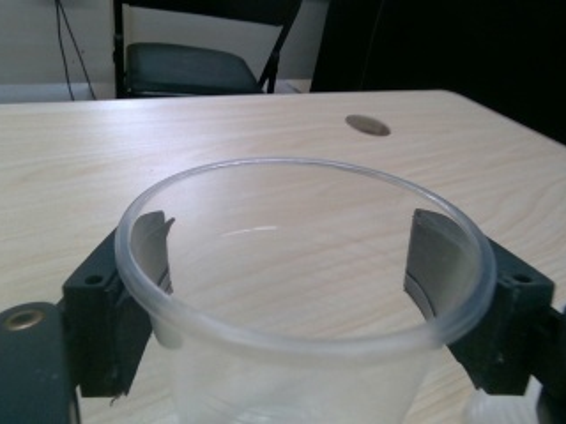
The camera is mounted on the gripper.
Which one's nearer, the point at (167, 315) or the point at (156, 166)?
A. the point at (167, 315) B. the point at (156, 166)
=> A. the point at (167, 315)
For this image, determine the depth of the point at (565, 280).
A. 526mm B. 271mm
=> B. 271mm
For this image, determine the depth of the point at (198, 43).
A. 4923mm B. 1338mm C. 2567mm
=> B. 1338mm
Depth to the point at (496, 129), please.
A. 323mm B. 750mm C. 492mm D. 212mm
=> C. 492mm
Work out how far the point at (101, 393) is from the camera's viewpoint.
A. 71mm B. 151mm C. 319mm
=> A. 71mm
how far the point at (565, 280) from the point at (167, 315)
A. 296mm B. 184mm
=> A. 296mm
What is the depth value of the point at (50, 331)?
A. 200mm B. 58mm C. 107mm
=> B. 58mm
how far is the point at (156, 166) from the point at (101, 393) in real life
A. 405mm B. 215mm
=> B. 215mm
